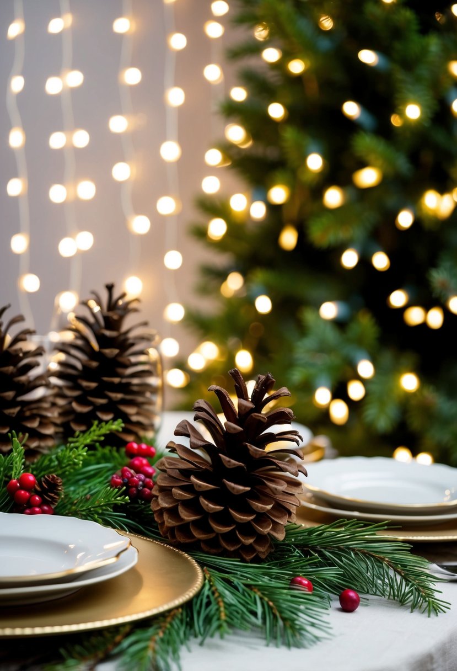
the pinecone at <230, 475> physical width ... 107 millimetres
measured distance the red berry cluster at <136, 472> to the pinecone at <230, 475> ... 117 millimetres
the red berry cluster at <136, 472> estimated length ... 47 millimetres
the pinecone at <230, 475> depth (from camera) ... 783 millimetres
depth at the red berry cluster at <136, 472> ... 869 millimetres
